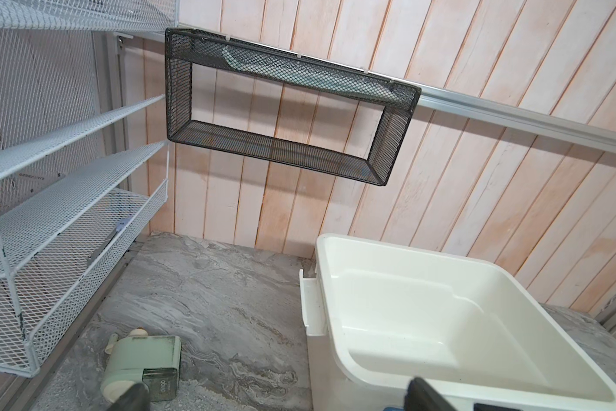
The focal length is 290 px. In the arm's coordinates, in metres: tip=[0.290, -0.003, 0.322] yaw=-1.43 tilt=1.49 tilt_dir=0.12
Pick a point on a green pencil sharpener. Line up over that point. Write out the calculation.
Green pencil sharpener: at (145, 357)
Spot straight below the gripper: below the picture
Offset right in the picture ≈ -0.119 m
Offset up in the picture ≈ 0.185 m
Picture right, in the arm's axes = (cos(yaw), sin(yaw)) = (cos(-1.43), sin(-1.43)) = (0.140, -0.990)
Picture up, in the arm's axes = (-sin(yaw), cos(yaw)) = (0.990, 0.140)
Move = offset right × picture right + offset up × picture up = -0.119 × (0.140, -0.990) + 0.185 × (0.990, 0.140) = (0.166, 0.144) m
New position = tip + move = (0.290, -0.003) + (0.166, 0.144) = (0.456, 0.141) m
Distance to move = √(0.166² + 0.144²) = 0.220 m
Lined up already (within 0.02 m)? 0.220 ≥ 0.02, so no
